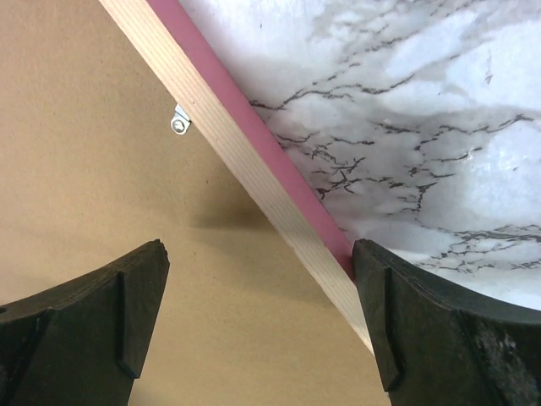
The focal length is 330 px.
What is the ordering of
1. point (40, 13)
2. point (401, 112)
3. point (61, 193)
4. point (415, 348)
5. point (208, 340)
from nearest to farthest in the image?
point (415, 348), point (401, 112), point (40, 13), point (61, 193), point (208, 340)

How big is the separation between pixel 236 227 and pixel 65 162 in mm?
103

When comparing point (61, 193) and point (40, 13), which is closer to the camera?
point (40, 13)

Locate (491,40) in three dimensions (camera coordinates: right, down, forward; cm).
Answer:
(6.9, -5.2, 10.3)

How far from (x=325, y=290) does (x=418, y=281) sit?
0.058 metres

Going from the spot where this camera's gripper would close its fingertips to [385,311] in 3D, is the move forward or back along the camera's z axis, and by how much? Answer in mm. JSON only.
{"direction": "back", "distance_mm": 39}

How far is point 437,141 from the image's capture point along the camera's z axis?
0.403 ft

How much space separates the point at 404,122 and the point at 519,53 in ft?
0.126

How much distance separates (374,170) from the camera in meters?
0.136

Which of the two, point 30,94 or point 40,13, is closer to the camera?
point 40,13

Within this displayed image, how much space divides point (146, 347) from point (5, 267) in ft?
0.707

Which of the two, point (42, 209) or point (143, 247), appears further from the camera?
point (42, 209)

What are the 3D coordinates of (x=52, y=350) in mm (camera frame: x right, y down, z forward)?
(-48, 32, 72)

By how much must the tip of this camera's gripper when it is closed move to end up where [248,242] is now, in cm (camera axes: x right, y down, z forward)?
(-0.7, 0.0, 2.2)

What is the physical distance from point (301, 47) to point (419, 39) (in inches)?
1.58

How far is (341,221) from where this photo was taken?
0.153m

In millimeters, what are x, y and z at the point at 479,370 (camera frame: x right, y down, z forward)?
(38, 31, 60)

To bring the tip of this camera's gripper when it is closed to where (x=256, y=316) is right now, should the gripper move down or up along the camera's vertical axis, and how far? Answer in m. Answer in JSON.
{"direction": "down", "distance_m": 0.047}

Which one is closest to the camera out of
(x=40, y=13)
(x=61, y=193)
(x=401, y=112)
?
(x=401, y=112)

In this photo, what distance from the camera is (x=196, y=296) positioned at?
205 millimetres

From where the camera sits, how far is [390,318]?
10.6 centimetres

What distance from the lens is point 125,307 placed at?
4.20 inches

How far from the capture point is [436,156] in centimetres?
12.6

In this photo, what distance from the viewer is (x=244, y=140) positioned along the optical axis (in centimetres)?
12.3

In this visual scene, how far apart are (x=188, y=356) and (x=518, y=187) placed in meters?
0.227

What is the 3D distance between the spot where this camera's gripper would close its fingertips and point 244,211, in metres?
0.022

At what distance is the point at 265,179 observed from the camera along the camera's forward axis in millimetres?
128
